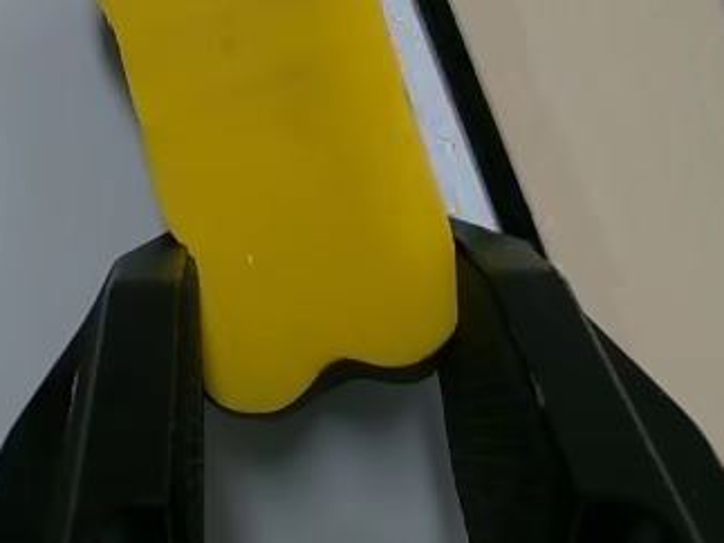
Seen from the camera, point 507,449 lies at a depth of 7.8cm.
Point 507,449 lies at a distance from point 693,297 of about 6.9cm.
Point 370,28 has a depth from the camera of 9.4cm.
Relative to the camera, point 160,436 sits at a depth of 6.6cm.
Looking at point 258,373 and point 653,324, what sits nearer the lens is point 258,373.
